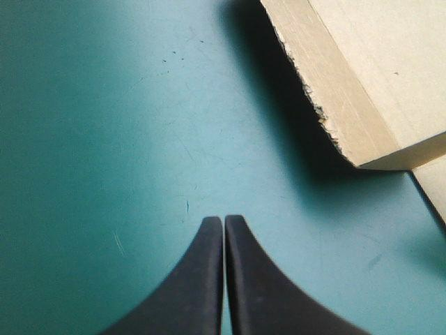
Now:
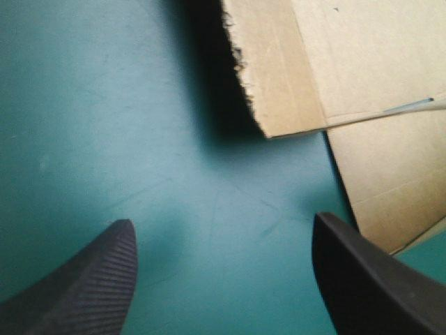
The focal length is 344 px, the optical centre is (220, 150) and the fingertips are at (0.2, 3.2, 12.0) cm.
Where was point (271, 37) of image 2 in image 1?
[343, 98]
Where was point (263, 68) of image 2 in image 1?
[341, 119]
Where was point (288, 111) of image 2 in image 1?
[370, 150]
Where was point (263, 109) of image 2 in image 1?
[347, 147]
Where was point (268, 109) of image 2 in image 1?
[352, 148]
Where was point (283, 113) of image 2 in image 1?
[365, 151]
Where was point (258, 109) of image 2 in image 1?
[344, 148]
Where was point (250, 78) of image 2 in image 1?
[332, 126]
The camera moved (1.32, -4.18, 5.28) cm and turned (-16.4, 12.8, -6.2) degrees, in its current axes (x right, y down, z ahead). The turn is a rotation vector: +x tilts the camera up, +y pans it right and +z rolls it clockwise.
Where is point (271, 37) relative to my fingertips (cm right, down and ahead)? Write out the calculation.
Same point in image 1: (343, 98)
Lens distortion: small
Corrected for the turn = (343, 98) rotated by (16.4, -12.8, 6.2) degrees = (278, 6)
Shift in y = 6 - 37 = -31 px
Pixels from centre = 6 - 150 = -144 px
Depth = (focal length * move down - pixels from centre * move ahead) / shift = (344 * (-4.18) - (-144) * 5.28) / (-31) = (-1437.92 - (-760.32)) / (-31) = -677.6 / (-31) = 21.9 cm
Right of the camera = (x - centre x) * depth / focal length = (271 - 220) * 21.9 / 344 = 3.2 cm
Down from the camera = (y - centre y) * depth / focal length = (37 - 150) * 21.9 / 344 = -7.2 cm
From the fingertips = (right, down, depth) - fingertips = (3.2, -7.2, 21.9) - (0.2, 3.2, 12.0) = (3.0, -10.4, 9.9) cm
Between the fingers? no
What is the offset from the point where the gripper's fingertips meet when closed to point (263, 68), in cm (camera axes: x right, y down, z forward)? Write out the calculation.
Same point in image 1: (341, 119)
Lens distortion: small
Corrected for the turn = (341, 119) rotated by (16.4, -12.8, 6.2) degrees = (272, 28)
Shift in y = 28 - 68 = -40 px
Pixels from centre = 28 - 150 = -122 px
Depth = (focal length * move down - pixels from centre * move ahead) / shift = (344 * (-4.18) - (-122) * 5.28) / (-40) = (-1437.92 - (-644.16)) / (-40) = -793.76 / (-40) = 19.8 cm
Right of the camera = (x - centre x) * depth / focal length = (263 - 220) * 19.8 / 344 = 2.5 cm
Down from the camera = (y - centre y) * depth / focal length = (68 - 150) * 19.8 / 344 = -4.7 cm
From the fingertips = (right, down, depth) - fingertips = (2.5, -4.7, 19.8) - (0.2, 3.2, 12.0) = (2.3, -7.9, 7.8) cm
Between the fingers? no
